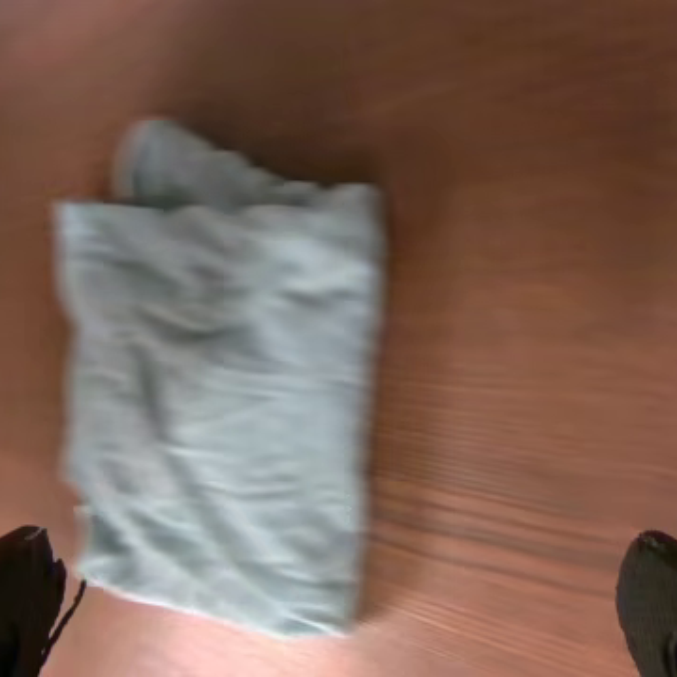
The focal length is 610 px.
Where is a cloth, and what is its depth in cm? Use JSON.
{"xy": [220, 273], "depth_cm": 24.9}
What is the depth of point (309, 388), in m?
0.23
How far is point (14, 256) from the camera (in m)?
0.46
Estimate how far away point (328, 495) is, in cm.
24.0
